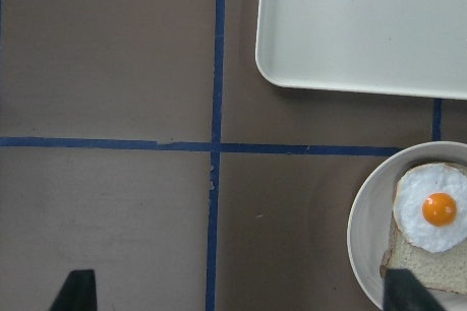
How far off are the gripper fingertips from the plate near (369, 220) (inches)? Roughly 15.3in.
How far does the hand have to reach forward to get level with the bread near (457, 268) (inches)? Estimated 12.7in.
Left/right offset of the bread near (457, 268) with respect to the end effector (inches)? 10.3in to the right, more or less.
